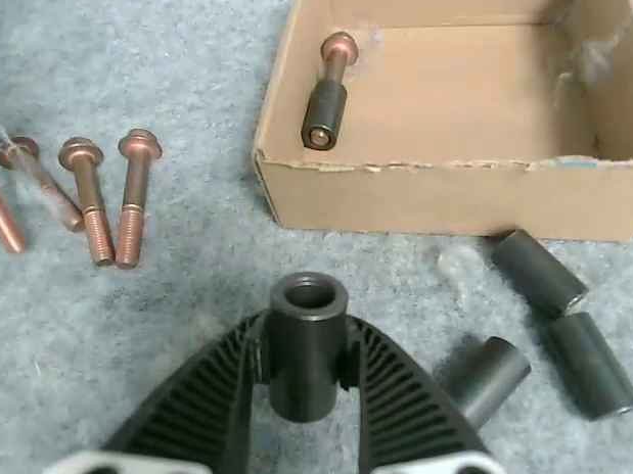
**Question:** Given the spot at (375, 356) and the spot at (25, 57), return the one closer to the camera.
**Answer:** The spot at (375, 356).

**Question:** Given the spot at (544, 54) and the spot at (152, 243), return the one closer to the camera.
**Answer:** The spot at (152, 243).

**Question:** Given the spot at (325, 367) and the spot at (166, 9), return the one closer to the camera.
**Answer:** The spot at (325, 367).

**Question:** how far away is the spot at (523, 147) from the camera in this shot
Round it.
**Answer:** The depth is 23 centimetres.

